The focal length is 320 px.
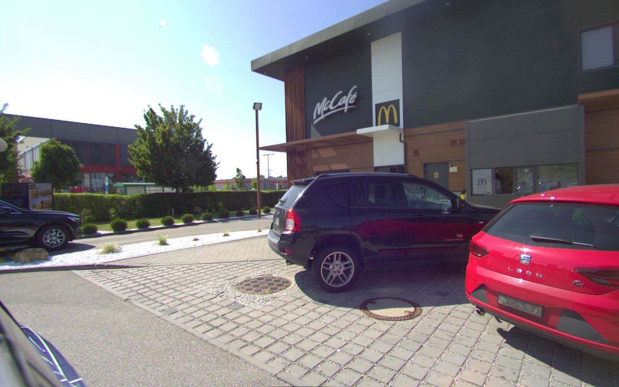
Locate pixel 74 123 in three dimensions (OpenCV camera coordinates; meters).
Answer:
(-33.75, -9.76, 47.10)

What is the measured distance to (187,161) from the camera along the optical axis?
18491 millimetres

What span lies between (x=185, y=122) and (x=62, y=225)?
41.7 ft

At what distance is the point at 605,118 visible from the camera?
35.9 feet

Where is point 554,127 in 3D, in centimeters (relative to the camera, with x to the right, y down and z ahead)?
(850, -213, 1094)

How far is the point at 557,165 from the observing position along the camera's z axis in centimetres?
1194

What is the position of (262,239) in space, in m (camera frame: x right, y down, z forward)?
(-1.22, 1.32, 9.40)

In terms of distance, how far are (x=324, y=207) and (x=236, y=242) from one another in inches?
193

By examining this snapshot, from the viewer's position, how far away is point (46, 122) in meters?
44.7

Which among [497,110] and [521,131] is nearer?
[521,131]

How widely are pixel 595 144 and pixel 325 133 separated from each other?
11698 mm

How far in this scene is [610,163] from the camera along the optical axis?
10890 millimetres

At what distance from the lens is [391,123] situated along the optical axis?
15.9m

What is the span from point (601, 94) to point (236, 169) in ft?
180

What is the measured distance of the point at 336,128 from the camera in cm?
1803

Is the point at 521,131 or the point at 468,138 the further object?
the point at 468,138

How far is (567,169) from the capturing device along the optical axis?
11750 millimetres

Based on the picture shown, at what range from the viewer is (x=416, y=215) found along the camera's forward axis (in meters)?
4.69

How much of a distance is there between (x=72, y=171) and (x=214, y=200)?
28.1m

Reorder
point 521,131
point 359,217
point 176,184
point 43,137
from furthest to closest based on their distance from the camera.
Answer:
point 43,137, point 176,184, point 521,131, point 359,217

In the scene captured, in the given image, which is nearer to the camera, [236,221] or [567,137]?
[567,137]

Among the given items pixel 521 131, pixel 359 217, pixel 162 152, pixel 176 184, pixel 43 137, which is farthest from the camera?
pixel 43 137

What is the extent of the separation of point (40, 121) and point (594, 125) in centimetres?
5739
